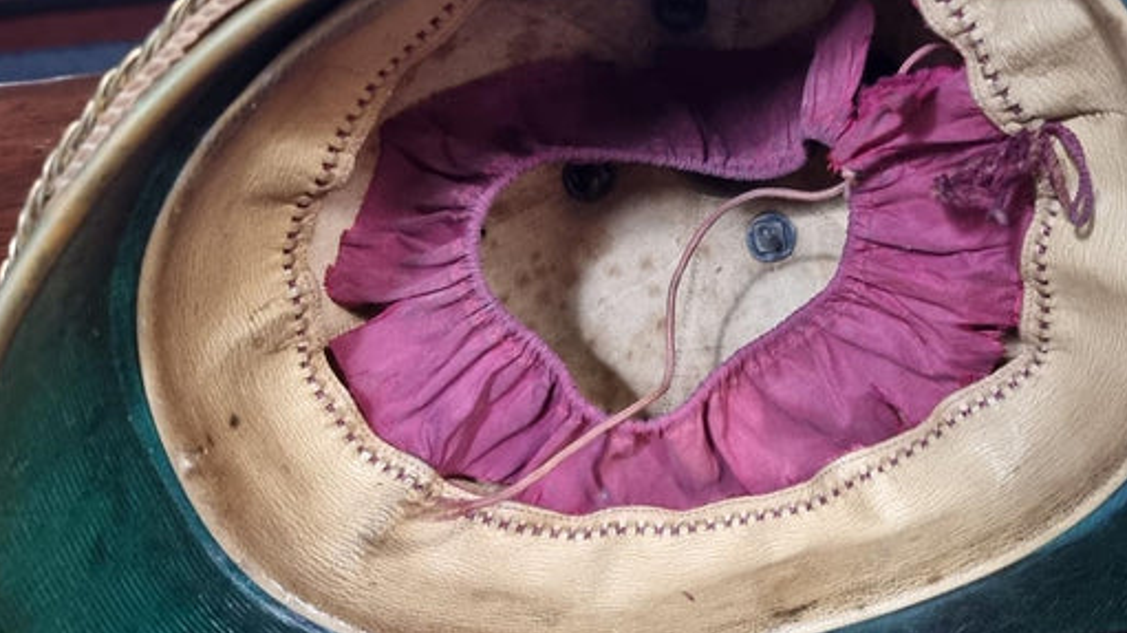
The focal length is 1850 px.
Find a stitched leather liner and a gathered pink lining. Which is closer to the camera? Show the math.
Stitched leather liner: pixel (722, 552), depth: about 40.2 cm
Gathered pink lining: pixel (777, 382), depth: about 44.3 cm
Comparison: 40.2 < 44.3
Answer: stitched leather liner
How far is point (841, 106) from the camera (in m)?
0.429
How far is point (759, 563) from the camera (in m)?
0.400
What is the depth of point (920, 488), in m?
0.399
